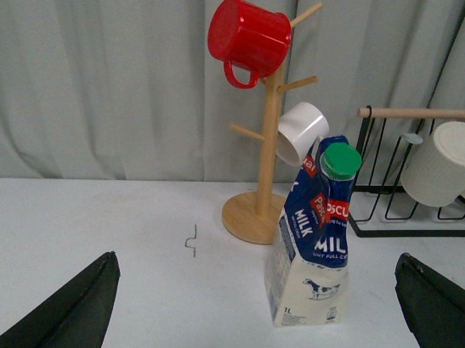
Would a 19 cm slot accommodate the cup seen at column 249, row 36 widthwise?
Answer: yes
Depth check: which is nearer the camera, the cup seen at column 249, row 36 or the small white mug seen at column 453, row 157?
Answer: the cup
